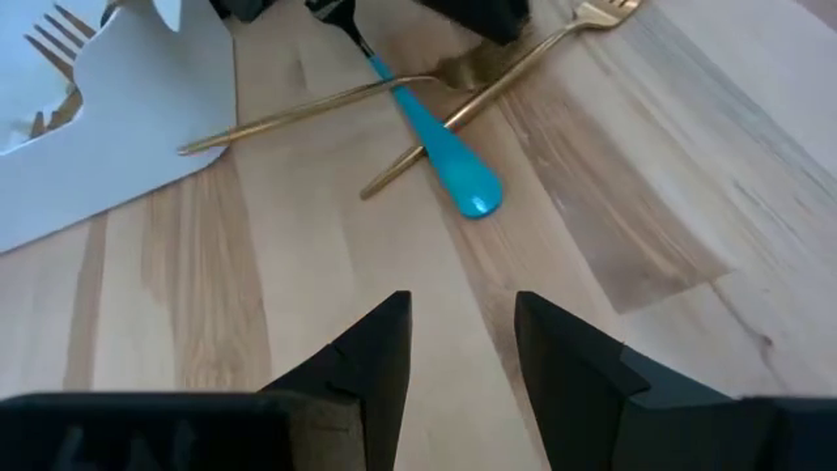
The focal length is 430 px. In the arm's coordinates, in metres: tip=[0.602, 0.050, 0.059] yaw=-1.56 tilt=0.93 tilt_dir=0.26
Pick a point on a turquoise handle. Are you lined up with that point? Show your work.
Turquoise handle: at (445, 166)
Going straight down, the gripper lands at: (497, 356)
Error right in the picture ~ -0.013 m
Error up in the picture ~ 0.078 m
Picture right, in the arm's axes = (cos(yaw), sin(yaw)) = (cos(-1.56), sin(-1.56)) = (0.011, -1.000)
Picture up, in the arm's axes = (-sin(yaw), cos(yaw)) = (1.000, 0.011)
Move = error right * picture right + error up * picture up = -0.013 * (0.011, -1.000) + 0.078 * (1.000, 0.011) = (0.078, 0.014) m
Target = tip + move = (0.602, 0.050) + (0.078, 0.014) = (0.680, 0.064) m
Distance to move = sqrt(0.078**2 + 0.014**2) = 0.079 m
Lined up (within 0.02 m)? 0.079 >= 0.02, so no
